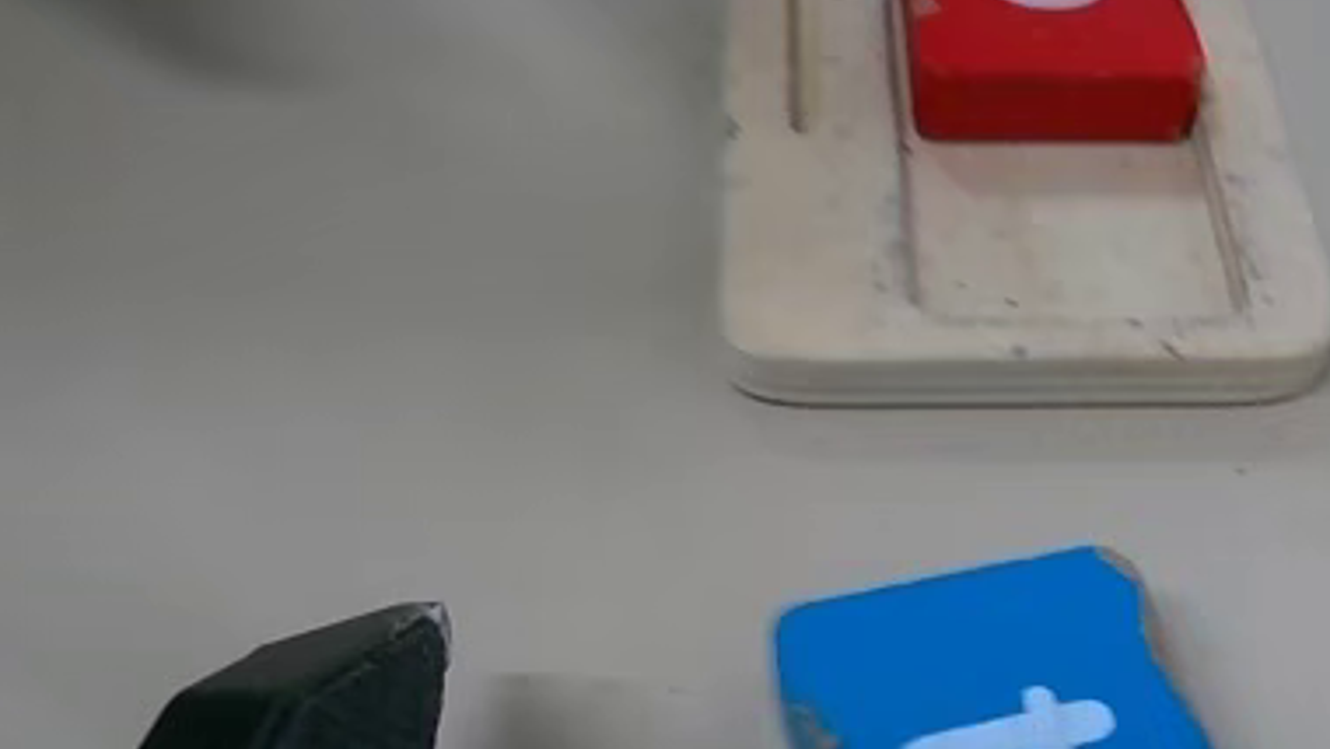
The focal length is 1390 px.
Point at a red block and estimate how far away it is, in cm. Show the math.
Position in the image: (1044, 15)
Opposite edges: (908, 26), (1191, 26)
Size in the image = 1191 - 908 = 283 px
True size ≈ 3.0 cm
Depth = focal length * true size / size in the image = 1390 * 3.0 / 283 = 14.7 cm
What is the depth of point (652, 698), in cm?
11.3
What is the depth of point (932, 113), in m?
0.147
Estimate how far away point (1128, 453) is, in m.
0.127
